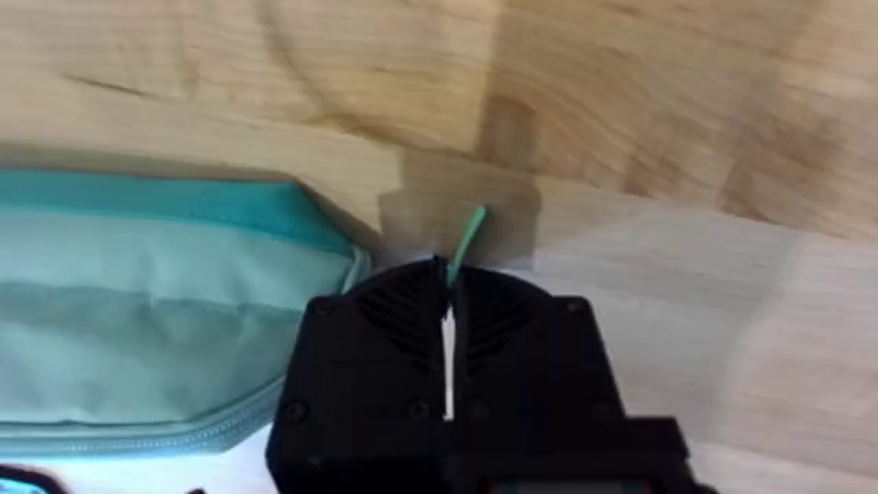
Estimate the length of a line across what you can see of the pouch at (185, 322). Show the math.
Physical size ≈ 10.0 cm
Endpoints: (185, 180), (185, 452)
Apparent size = 452 − 180 = 272 px
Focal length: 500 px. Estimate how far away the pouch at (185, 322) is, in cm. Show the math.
Depth = focal length × physical size ÷ apparent size = 500 × 10.0 ÷ 272 = 18.4 cm
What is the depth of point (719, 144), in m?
0.160
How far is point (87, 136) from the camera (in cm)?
18.8
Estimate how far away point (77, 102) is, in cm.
18.0
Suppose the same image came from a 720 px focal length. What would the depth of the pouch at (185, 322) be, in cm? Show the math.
Depth = focal length × physical size ÷ apparent size = 720 × 10.0 ÷ 272 = 26.5 cm
